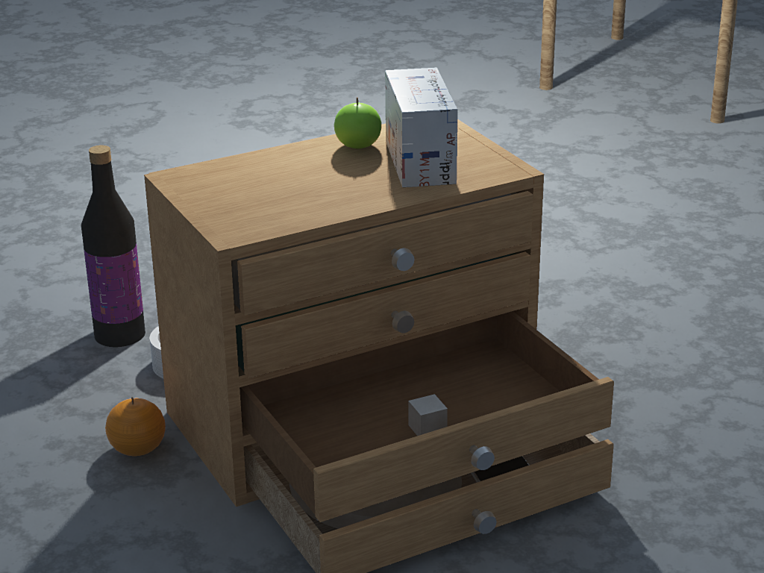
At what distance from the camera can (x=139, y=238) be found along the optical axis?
246.7 cm

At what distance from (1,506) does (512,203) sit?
0.739 metres

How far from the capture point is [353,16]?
3532mm

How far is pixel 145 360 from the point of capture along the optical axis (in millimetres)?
2111

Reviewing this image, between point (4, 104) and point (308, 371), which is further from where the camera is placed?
point (4, 104)

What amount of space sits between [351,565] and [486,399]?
0.300 m

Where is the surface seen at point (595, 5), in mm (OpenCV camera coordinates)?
(531, -697, 3591)

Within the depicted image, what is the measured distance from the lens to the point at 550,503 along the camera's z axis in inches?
69.23

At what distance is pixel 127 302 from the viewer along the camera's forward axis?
6.950 feet

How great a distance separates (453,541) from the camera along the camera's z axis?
1.705 metres

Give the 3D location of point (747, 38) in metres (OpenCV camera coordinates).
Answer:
(0.848, -0.576, 3.359)

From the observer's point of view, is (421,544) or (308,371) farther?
(308,371)

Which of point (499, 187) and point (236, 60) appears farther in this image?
point (236, 60)

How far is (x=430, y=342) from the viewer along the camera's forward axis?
190.0 cm

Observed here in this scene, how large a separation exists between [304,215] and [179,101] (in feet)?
4.605

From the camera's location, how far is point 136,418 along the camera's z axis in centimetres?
186.0

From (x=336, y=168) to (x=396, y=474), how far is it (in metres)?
0.420
